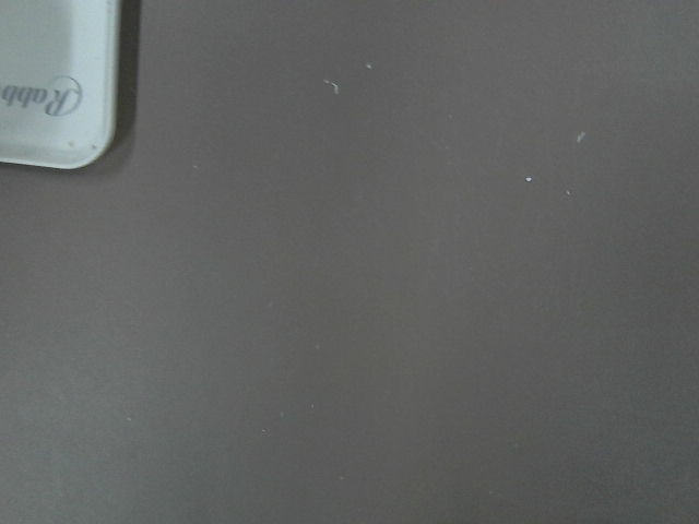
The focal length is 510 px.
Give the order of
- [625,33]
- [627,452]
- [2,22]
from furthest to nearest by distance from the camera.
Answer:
[627,452] > [2,22] > [625,33]

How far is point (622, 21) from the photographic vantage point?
29.0 centimetres

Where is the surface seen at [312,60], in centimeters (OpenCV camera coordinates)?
(-2.3, -12.5, 31.0)

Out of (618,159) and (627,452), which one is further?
(627,452)

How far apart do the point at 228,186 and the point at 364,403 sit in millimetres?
176

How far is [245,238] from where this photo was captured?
0.34m

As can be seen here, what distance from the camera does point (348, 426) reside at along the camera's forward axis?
0.36 m

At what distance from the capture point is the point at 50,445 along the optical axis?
391mm

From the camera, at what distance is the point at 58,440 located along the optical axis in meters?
0.39

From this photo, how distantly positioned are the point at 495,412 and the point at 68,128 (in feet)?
1.12

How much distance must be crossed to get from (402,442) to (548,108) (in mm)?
243

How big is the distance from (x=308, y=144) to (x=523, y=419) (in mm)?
236

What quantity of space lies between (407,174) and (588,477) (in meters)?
0.25

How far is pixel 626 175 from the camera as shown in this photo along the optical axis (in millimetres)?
308

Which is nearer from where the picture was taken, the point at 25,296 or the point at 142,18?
the point at 142,18

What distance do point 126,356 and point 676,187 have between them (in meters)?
0.38

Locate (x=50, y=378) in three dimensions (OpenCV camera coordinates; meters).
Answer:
(-0.222, 0.084, 0.377)

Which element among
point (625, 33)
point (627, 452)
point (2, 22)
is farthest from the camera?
point (627, 452)

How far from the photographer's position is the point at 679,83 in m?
0.29

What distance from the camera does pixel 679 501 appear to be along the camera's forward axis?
1.163 ft

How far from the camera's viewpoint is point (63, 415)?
15.08 inches

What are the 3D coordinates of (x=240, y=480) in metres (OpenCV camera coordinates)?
(-0.082, 0.163, 0.382)
